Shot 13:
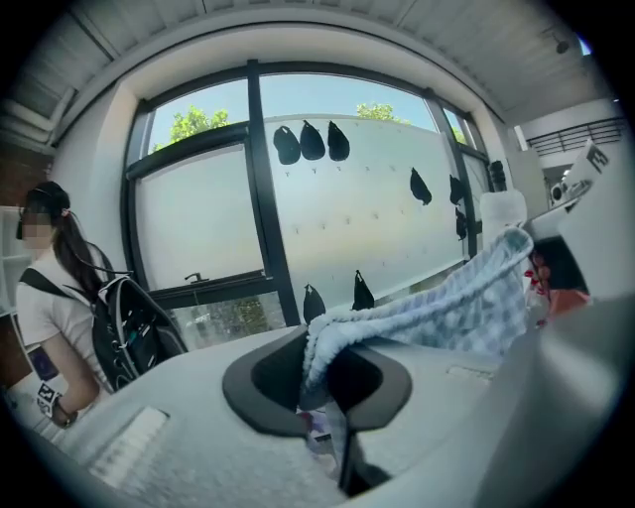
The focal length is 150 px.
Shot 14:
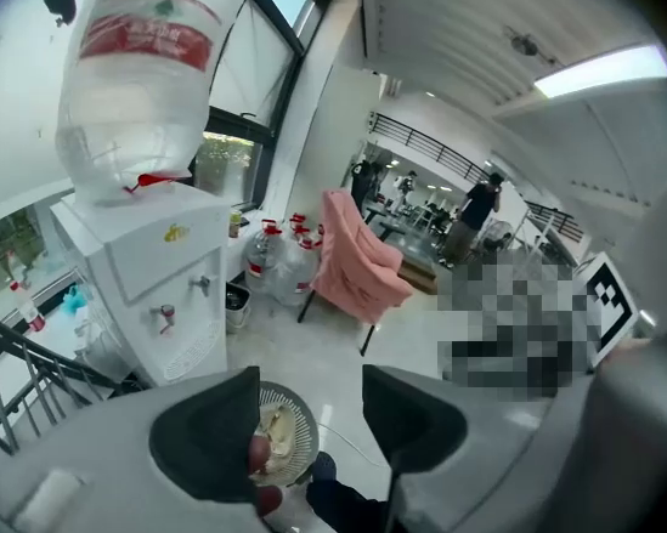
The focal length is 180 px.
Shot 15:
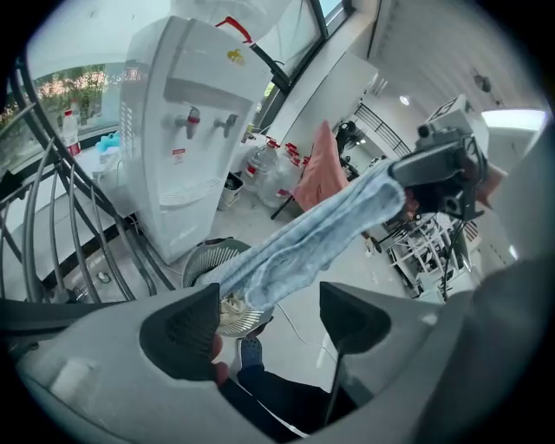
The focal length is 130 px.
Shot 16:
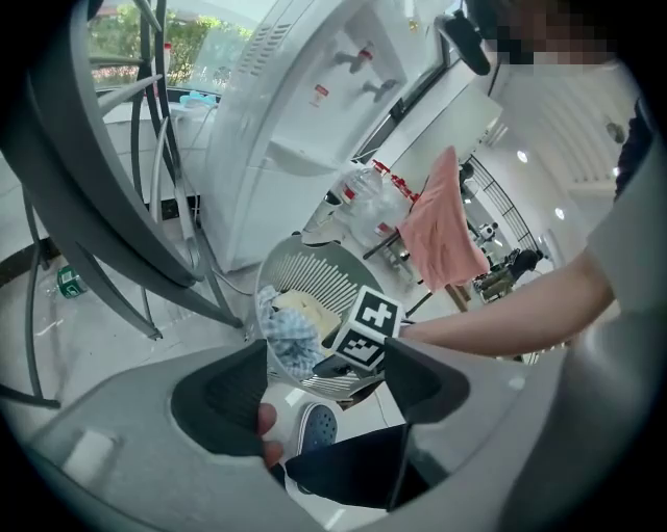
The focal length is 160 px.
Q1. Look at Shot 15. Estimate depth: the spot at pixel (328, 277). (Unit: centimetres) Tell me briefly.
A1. 102.6 cm or so.

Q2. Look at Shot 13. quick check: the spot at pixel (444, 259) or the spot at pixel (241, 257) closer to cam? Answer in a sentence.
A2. The spot at pixel (241, 257) is the nearer one.

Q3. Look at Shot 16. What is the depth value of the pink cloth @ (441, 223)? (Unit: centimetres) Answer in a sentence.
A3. It's roughly 69.5 cm from the lens.

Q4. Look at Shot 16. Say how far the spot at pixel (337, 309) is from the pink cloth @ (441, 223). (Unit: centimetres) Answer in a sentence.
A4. It comes to 70.8 cm.

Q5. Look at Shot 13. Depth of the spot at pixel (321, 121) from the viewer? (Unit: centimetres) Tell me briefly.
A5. Around 76.4 cm.

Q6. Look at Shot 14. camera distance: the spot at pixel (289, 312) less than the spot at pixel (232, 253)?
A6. no

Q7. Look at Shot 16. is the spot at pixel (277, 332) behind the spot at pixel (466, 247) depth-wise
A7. no

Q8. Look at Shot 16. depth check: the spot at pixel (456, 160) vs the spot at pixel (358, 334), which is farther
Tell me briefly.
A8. the spot at pixel (456, 160)

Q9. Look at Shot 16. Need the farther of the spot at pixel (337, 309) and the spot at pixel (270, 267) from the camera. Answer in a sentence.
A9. The spot at pixel (337, 309) sits farther back.

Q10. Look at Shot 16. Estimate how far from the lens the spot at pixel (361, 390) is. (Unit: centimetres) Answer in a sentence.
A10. It's 24.8 cm away.

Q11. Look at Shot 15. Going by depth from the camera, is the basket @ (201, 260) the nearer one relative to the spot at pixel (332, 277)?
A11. yes

